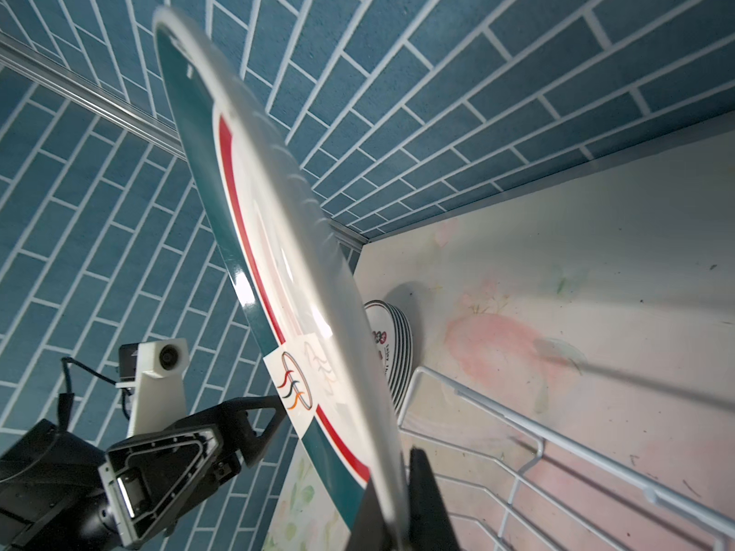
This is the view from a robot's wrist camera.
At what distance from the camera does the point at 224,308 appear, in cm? 69.4 centimetres from the camera.
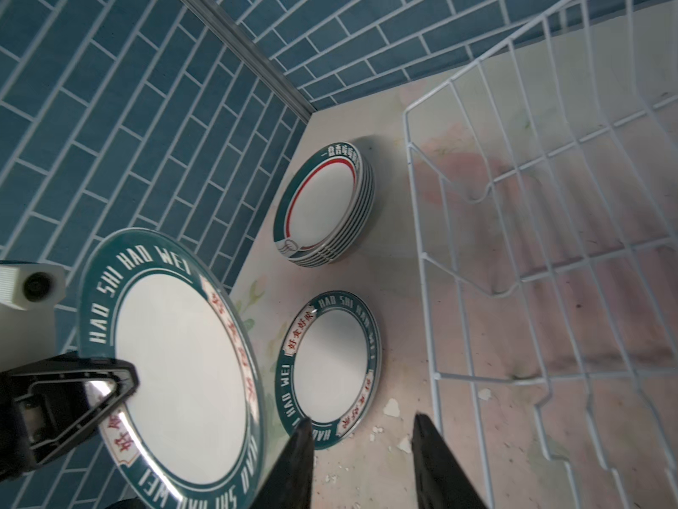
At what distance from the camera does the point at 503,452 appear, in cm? 22.4 centimetres from the camera.
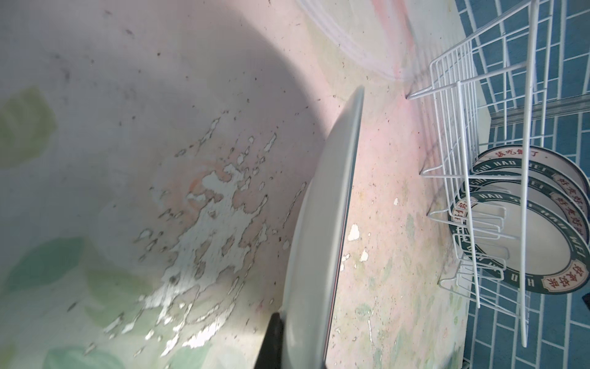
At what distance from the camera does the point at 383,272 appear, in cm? 27.2 centimetres from the camera.
